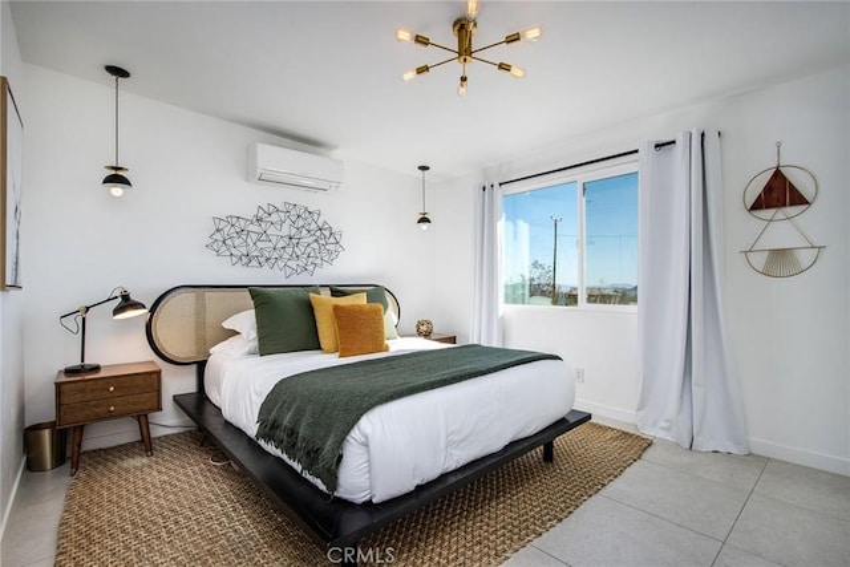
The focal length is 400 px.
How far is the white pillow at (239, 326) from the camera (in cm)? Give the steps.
Edges: (221, 324), (256, 324)
Actual span ≈ 26.3 cm
Span in pixels = 256 - 221 = 35 px
Depth = focal length · actual span / span in pixels = 400 · 26.3 / 35 = 300.6 cm
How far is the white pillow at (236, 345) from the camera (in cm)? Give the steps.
Edges: (209, 350), (258, 347)
Actual span ≈ 35.3 cm
Span in pixels = √((258 - 209)² + (350 - 347)²) = 49 px
Depth = focal length · actual span / span in pixels = 400 · 35.3 / 49 = 288.2 cm
